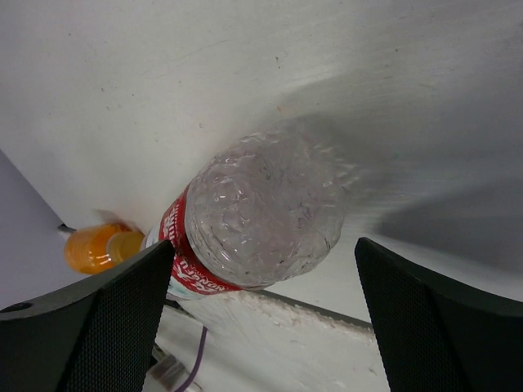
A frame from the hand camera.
Prompt: Looking at the front of a transparency of this image, is the glossy orange bottle seen at (x=96, y=248) on the left or right of the red label seen at (x=189, y=271)?
Response: left

Prompt: In a mirror-image copy of this picture, where would the glossy orange bottle seen at (x=96, y=248) be relative to the red label seen at (x=189, y=271): left or right?
Response: right

Prompt: Does the glossy orange bottle seen at (x=96, y=248) fall short of being as far from the camera as the red label seen at (x=189, y=271)?
Response: no

